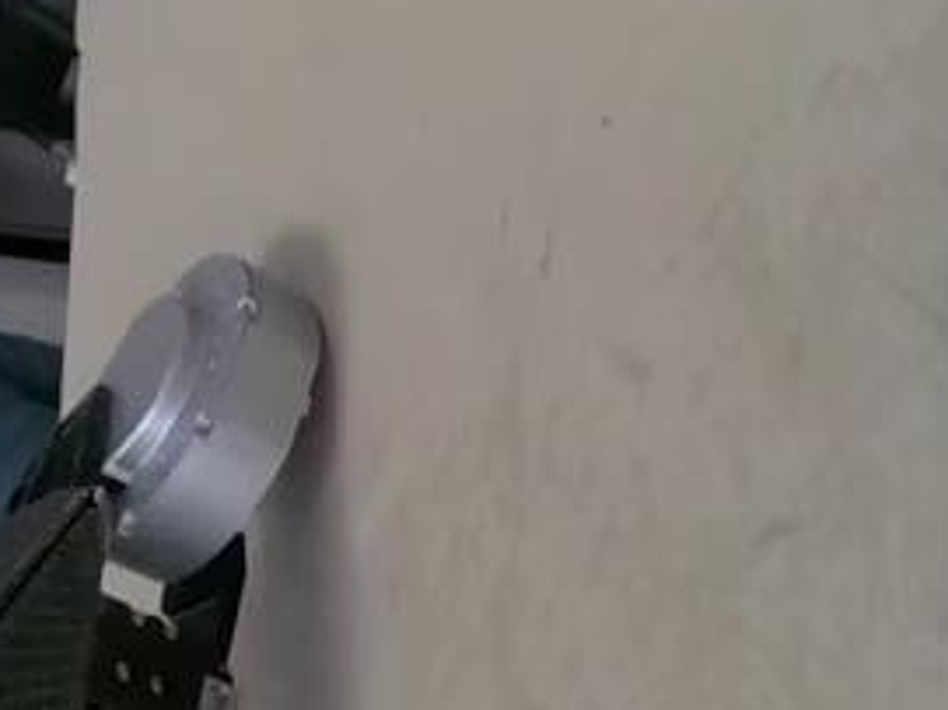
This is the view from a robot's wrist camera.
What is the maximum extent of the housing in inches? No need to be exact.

3

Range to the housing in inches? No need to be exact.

14

